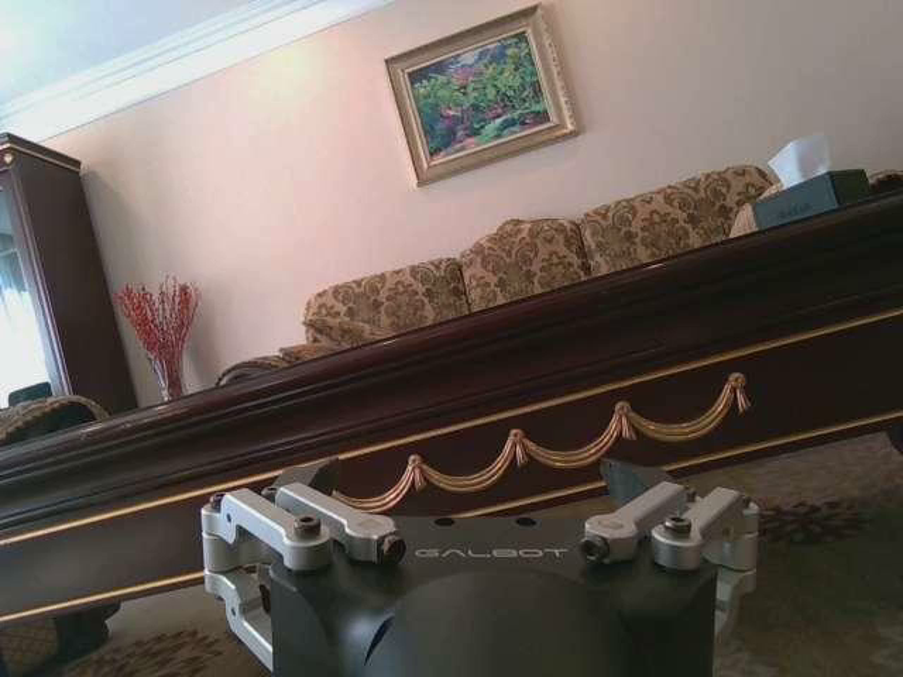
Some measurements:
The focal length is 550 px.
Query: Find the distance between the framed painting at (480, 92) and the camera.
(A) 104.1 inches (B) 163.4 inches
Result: (A)
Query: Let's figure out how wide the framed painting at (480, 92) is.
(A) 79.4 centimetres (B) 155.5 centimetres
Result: (A)
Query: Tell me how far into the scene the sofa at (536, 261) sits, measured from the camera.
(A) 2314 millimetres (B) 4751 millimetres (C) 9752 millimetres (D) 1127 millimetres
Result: (A)
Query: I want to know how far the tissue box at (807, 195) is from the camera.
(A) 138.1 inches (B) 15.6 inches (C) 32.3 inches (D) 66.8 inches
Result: (C)
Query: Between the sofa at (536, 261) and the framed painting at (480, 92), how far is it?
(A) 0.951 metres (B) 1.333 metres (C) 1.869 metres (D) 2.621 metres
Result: (A)
